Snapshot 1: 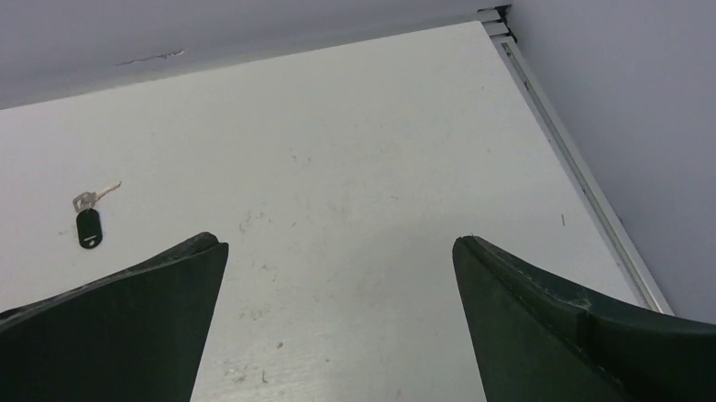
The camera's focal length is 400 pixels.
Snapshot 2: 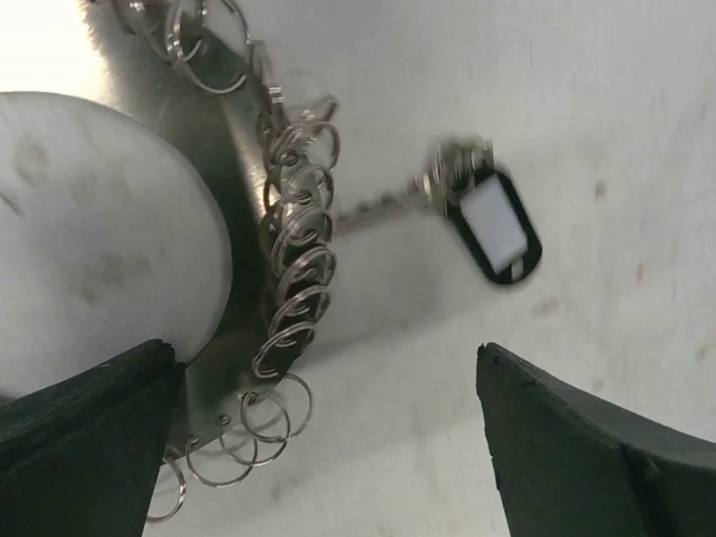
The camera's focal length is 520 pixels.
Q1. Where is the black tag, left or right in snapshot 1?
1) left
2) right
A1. 1)

